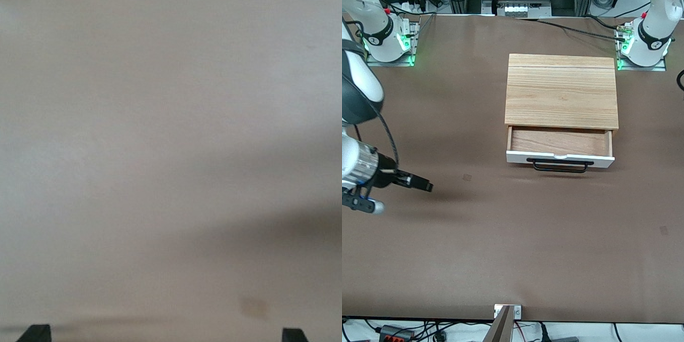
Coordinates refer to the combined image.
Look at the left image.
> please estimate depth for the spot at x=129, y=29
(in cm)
Approx. 40.7 centimetres.
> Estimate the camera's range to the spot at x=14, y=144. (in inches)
Approx. 19.8 inches.
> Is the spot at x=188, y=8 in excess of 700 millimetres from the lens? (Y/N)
N.
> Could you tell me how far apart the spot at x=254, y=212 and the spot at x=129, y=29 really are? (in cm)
Approx. 22.5 centimetres.
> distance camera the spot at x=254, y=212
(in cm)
Approx. 38.4 centimetres.
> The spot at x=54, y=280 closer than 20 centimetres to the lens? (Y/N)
N.
